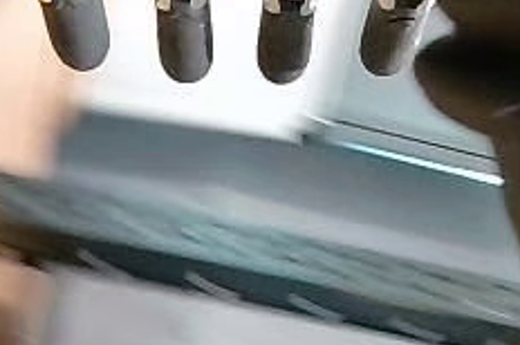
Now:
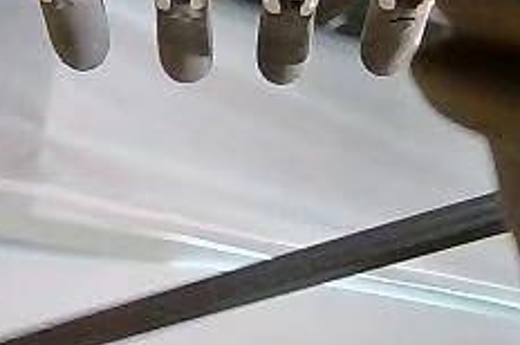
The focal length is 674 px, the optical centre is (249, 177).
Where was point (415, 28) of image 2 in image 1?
on the gripper
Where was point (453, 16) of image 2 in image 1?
on the gripper
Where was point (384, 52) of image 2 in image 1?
on the gripper
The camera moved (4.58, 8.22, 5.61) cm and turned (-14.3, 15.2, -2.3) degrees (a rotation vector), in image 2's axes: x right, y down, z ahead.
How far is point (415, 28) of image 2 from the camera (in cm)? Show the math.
Match in image 1: it moves with the camera, so can't triangulate
Depth by eye ≈ 15.9 cm
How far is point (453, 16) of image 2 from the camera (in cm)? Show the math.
Match in image 1: it moves with the camera, so can't triangulate
Depth by eye ≈ 6.3 cm
